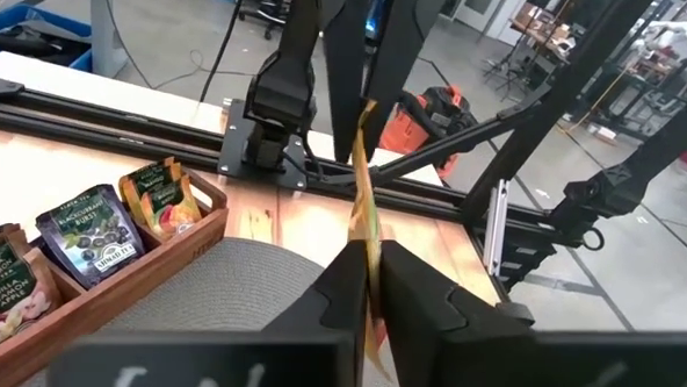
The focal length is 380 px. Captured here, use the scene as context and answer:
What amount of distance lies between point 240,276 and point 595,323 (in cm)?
216.2

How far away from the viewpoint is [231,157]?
52.4cm

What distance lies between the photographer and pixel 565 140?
14.275ft

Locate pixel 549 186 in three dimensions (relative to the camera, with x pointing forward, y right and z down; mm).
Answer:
(3152, 1728, -58)

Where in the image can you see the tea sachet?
(363,196)

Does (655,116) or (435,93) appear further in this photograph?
(655,116)

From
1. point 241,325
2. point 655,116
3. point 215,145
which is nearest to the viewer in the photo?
point 241,325

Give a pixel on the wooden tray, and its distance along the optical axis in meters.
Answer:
[193, 230], 0.375 meters

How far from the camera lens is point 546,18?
472.8 centimetres

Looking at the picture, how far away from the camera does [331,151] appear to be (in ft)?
2.20

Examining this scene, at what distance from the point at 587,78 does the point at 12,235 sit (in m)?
0.63

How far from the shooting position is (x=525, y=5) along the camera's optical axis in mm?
4901

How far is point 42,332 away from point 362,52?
0.994ft

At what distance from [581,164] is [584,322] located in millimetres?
2553

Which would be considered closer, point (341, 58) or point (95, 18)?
point (341, 58)

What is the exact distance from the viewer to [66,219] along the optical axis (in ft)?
0.99

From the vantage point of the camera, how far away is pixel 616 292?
2.24 metres

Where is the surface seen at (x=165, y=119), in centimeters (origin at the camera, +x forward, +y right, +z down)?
(56.9, -27.3, -11.3)

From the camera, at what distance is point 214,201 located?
1.335 ft
